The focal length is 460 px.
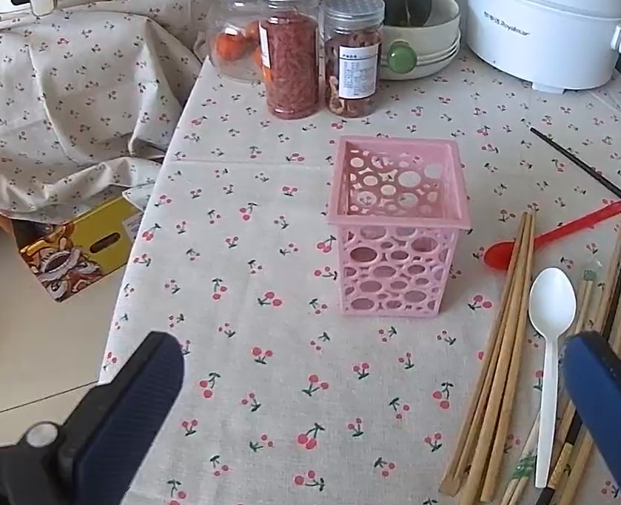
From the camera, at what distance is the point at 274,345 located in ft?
0.997

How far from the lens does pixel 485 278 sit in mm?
323

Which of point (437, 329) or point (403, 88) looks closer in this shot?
point (437, 329)

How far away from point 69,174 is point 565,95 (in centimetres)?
70.0

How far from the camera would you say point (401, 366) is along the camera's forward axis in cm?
28.7

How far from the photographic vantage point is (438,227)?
0.759 ft

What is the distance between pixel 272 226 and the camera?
37.0 centimetres

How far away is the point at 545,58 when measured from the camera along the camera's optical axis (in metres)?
0.436

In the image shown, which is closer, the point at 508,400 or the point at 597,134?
the point at 508,400

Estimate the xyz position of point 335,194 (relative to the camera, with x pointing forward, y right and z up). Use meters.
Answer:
(0.250, 0.014, 0.032)

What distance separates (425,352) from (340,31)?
0.287m

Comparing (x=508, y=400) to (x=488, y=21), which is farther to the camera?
(x=488, y=21)

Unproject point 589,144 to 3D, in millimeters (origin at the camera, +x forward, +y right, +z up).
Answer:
(415, 300, 113)

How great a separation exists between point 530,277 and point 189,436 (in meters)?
0.262

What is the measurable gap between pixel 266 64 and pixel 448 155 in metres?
0.229

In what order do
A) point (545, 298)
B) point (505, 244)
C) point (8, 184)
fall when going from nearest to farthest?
point (545, 298) → point (505, 244) → point (8, 184)

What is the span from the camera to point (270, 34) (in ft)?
1.265

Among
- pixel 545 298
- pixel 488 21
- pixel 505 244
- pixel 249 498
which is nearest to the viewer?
pixel 249 498

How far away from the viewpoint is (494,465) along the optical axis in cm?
23.2

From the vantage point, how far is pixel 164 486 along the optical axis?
243 mm

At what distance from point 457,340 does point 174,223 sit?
245mm

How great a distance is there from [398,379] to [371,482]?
0.232 ft

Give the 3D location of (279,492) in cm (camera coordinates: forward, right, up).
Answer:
(24.0, -2.2, -14.0)
